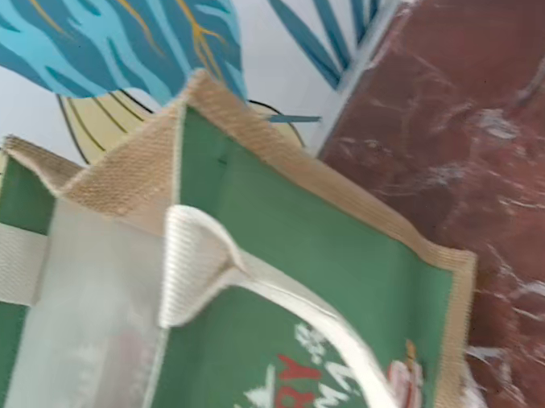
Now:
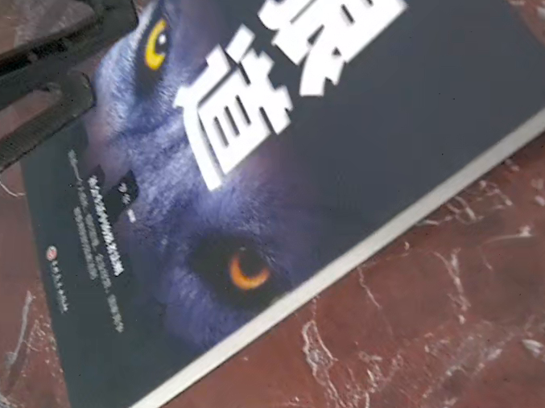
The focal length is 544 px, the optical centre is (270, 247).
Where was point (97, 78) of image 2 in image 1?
out of view
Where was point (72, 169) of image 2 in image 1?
out of view
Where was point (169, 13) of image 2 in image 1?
out of view
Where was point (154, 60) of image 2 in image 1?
out of view
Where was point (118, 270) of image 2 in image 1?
out of view
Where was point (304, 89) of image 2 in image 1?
out of view
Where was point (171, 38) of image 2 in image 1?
out of view
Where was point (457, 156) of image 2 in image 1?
out of view
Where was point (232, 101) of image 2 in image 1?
out of view
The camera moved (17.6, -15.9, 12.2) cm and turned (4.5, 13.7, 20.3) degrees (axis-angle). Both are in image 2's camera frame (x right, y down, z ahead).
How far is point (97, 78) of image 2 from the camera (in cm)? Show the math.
In image 1: out of view, so can't triangulate
Depth by eye ≈ 25.7 cm
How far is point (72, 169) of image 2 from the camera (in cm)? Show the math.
In image 1: out of view, so can't triangulate
Depth by eye ≈ 25.7 cm
